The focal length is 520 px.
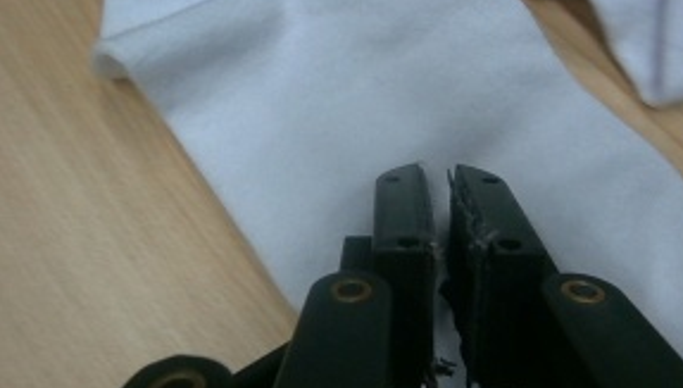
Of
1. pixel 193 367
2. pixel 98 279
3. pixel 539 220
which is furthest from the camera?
pixel 98 279

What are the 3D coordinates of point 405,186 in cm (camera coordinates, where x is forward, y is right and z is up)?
(9.3, 1.2, 0.1)

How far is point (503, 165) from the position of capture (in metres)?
0.100

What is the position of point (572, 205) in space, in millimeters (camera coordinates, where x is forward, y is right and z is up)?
(95, 44, -2)

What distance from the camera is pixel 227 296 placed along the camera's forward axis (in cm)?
11.2

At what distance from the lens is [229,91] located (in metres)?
0.127

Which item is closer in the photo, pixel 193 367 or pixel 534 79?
pixel 193 367

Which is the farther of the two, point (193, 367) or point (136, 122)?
point (136, 122)

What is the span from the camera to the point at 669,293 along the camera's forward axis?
8.8 cm

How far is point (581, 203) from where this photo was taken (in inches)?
3.74

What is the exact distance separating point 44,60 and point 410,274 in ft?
0.369

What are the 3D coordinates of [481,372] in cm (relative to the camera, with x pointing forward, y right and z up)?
(7.8, 2.2, -2.7)

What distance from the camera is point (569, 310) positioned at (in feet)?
0.214

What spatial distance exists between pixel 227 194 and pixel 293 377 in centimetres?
6.8

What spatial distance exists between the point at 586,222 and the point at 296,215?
55 mm

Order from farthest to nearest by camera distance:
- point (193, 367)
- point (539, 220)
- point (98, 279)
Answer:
point (98, 279)
point (539, 220)
point (193, 367)

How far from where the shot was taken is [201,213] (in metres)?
0.119

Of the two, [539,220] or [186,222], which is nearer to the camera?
[539,220]

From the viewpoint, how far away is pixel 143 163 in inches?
4.87

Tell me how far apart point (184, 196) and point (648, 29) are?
0.376 ft

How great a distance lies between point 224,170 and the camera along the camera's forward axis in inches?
4.78

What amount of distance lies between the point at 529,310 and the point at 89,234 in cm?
9.5

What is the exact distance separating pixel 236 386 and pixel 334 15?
0.269 ft
